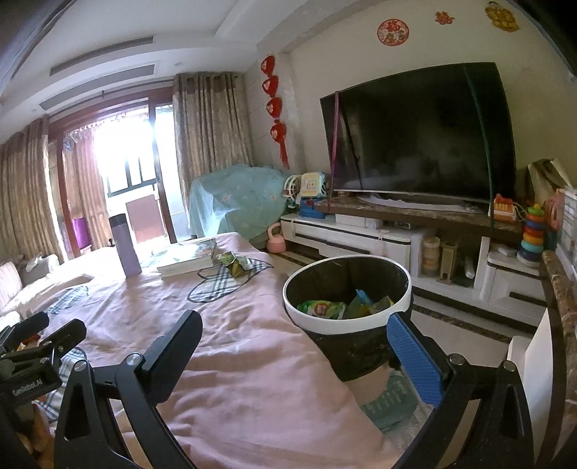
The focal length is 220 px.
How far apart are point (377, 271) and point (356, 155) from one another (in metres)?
1.165

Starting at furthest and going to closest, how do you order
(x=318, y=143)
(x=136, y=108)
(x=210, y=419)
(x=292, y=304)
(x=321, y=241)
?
(x=136, y=108) → (x=318, y=143) → (x=321, y=241) → (x=292, y=304) → (x=210, y=419)

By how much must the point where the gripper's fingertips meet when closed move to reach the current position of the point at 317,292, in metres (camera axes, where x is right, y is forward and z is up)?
(0.046, 0.287, -0.048)

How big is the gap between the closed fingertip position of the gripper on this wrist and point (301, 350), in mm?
138

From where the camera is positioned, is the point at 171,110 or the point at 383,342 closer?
the point at 383,342

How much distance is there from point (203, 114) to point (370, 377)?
2.889m

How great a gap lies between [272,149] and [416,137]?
168.7 cm

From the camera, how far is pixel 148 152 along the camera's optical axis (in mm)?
3040

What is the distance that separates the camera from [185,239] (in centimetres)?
254.3

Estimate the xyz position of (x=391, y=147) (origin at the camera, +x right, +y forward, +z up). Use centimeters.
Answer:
(56.7, 109.4, 57.4)

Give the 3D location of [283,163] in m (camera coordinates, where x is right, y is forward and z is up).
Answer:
(-0.084, 2.046, 0.815)

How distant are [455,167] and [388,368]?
102.7cm

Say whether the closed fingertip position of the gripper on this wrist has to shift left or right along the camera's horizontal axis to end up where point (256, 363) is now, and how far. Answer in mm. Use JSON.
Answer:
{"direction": "left", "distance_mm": 43}

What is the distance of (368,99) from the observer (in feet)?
3.513

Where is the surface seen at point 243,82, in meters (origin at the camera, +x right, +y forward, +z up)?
(-0.657, 2.315, 2.219)

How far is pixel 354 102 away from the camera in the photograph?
3.775 feet

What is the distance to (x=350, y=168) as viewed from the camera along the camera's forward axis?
4.579ft

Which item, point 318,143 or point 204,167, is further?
point 204,167

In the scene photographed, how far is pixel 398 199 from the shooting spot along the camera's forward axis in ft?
3.896

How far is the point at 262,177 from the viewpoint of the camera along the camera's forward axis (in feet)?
6.524

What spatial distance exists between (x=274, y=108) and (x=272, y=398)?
220.6cm

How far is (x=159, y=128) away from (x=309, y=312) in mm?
2859

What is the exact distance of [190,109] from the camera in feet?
6.795

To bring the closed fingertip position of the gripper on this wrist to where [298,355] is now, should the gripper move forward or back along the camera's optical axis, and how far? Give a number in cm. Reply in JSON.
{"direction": "forward", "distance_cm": 10.3}

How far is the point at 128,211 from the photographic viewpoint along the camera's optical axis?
3.014 metres

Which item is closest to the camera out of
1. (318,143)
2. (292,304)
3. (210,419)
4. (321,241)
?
(210,419)

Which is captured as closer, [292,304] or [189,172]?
[292,304]
